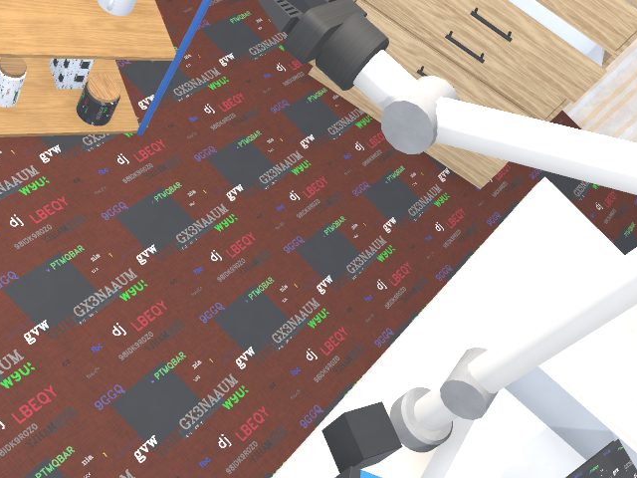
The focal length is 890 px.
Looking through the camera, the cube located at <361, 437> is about 1.00 meters away.
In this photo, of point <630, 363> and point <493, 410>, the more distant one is point <630, 363>.
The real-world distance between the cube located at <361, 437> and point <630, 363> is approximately 0.57 meters.
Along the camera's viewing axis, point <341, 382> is 2.16 meters out.
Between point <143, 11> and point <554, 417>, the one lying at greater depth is point <143, 11>.
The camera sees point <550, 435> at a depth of 1.21 meters.
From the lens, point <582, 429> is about 1.19 meters away.
